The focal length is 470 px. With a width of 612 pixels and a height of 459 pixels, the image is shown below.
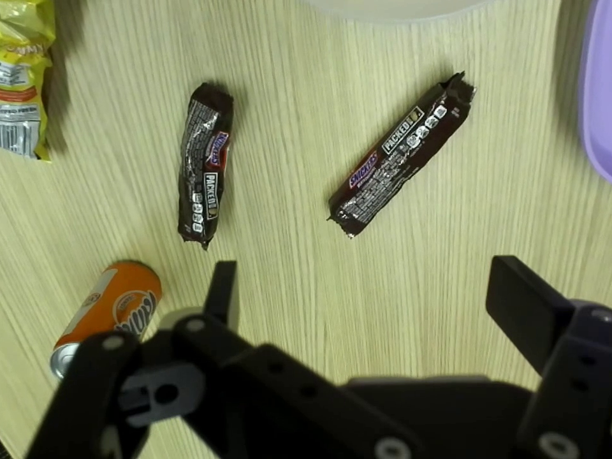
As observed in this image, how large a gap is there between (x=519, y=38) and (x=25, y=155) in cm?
35.7

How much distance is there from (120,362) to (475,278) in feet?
1.213

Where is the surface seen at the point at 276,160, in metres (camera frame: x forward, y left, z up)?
(0.363, 0.023, 0.054)

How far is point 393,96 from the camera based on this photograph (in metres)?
0.338

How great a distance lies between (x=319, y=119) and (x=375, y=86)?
0.046 meters

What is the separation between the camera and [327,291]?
0.425 meters

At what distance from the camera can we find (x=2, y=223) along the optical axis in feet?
1.288

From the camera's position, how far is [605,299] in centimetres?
42.5

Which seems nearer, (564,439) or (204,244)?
(564,439)

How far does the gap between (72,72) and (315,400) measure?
0.335 m

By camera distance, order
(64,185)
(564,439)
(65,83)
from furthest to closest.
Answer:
(64,185) > (65,83) > (564,439)

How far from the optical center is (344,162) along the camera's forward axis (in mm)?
364

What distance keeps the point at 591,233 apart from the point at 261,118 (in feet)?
0.921

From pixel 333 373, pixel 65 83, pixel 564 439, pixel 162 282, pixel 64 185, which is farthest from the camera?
pixel 333 373

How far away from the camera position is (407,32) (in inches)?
12.46

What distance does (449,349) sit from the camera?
459 mm

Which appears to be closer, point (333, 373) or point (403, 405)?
point (403, 405)

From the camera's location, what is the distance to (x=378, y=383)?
9.5 centimetres

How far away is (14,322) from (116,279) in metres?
0.157

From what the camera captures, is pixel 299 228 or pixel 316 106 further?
pixel 299 228

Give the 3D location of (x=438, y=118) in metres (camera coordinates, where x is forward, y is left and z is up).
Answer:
(0.318, -0.088, 0.074)

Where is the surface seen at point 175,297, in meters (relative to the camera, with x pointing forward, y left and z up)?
(0.431, 0.123, -0.064)

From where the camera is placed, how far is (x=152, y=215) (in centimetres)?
38.8
